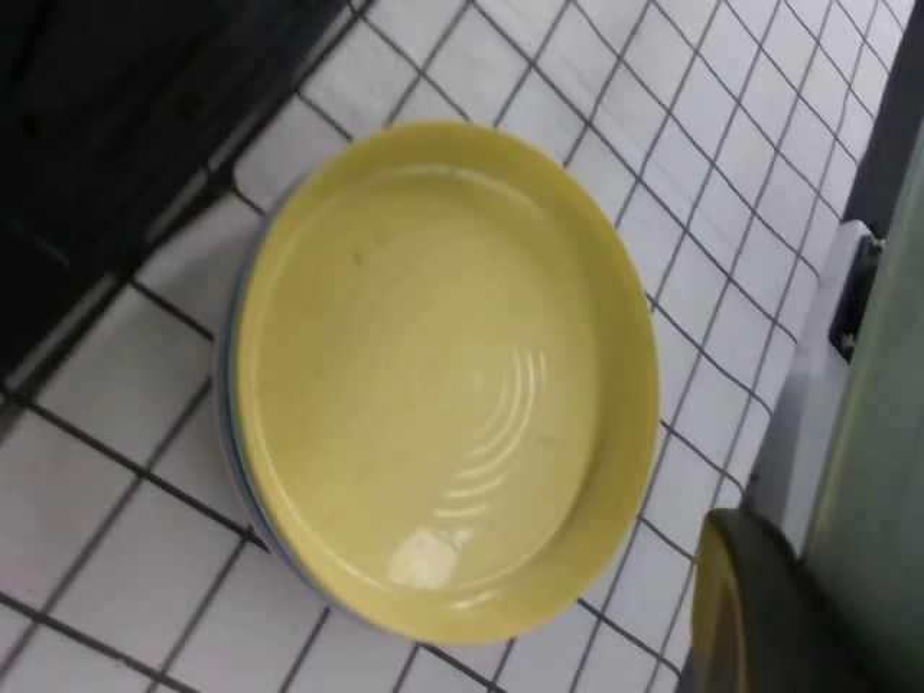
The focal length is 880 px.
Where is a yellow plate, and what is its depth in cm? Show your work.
Location: (441, 383)
Edge pixels: (439, 121), (439, 643)
Apparent size = 643 - 121 = 522 px
Actual size ≈ 18.9 cm
Depth = focal length × actual size / apparent size = 880 × 18.9 / 522 = 31.9 cm
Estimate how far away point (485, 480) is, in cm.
35.1
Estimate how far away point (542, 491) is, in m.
0.366
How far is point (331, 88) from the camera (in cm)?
36.0
